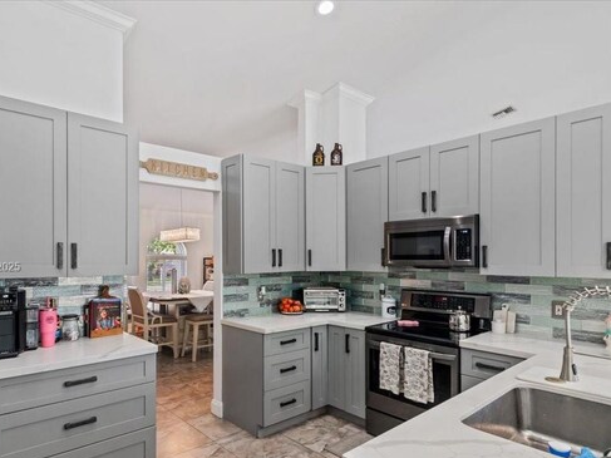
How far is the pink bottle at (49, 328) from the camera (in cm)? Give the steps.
Edge pixels: (48, 307), (48, 347)
Real size ≈ 25.2 cm
Apparent size = 347 - 307 = 40 px
Focal length ≈ 380 px
Depth = focal length × real size / apparent size = 380 × 25.2 / 40 = 239.4 cm
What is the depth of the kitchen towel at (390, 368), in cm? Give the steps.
Edge pixels: (391, 343), (390, 392)
Real size ≈ 38.1 cm
Apparent size = √((391 - 390)² + (392 - 343)²) = 49 px
Depth = focal length × real size / apparent size = 380 × 38.1 / 49 = 295.5 cm
